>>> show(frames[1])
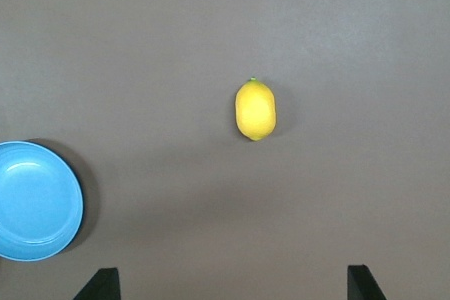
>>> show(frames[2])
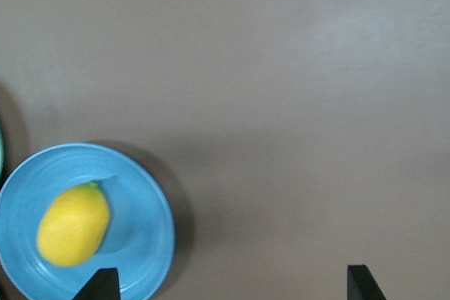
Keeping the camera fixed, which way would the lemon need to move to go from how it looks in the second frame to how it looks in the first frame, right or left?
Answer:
right
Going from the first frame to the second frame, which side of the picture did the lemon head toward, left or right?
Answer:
left
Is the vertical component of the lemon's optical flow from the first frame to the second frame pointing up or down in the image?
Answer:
down
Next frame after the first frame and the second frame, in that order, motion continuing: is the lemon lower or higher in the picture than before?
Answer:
lower
